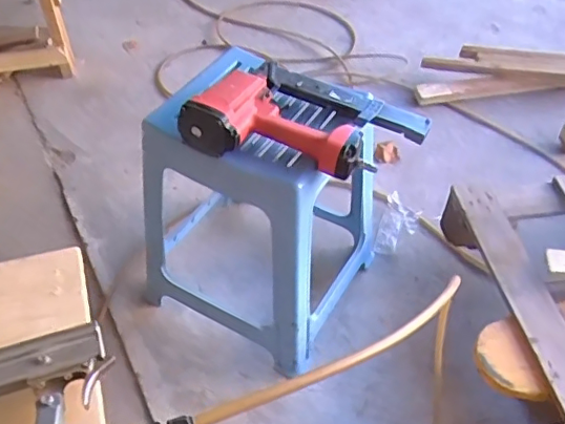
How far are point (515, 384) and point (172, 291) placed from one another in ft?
2.060

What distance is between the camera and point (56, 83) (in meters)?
1.604

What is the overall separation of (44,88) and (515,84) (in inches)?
49.08

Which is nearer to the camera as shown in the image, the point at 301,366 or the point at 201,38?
the point at 301,366

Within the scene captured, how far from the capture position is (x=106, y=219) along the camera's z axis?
4.386 ft

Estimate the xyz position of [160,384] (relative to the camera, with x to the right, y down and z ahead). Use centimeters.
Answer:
(-23.0, 32.4, 110.5)

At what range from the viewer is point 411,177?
56.05 inches

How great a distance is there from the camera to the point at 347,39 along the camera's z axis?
65.40 inches

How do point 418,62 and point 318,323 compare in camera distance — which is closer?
point 318,323

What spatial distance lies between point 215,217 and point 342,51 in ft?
2.100

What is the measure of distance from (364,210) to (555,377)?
48.8 cm

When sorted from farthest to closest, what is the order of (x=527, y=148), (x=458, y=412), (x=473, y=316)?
1. (x=527, y=148)
2. (x=473, y=316)
3. (x=458, y=412)

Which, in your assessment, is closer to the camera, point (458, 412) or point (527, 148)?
point (458, 412)

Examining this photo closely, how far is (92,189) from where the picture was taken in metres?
1.386

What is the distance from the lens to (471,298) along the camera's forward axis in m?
1.250

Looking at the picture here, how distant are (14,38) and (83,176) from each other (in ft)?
1.845

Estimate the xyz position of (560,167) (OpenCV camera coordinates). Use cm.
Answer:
(63.9, -10.3, 135.3)

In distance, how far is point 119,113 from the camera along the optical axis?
155.1 cm

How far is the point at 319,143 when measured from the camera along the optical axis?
833 mm

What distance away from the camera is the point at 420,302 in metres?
1.221

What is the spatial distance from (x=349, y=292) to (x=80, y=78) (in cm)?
95.9

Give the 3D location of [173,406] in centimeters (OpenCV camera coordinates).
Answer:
(-19.7, 35.4, 106.8)

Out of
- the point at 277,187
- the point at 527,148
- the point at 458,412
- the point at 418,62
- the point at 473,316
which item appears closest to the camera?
the point at 277,187
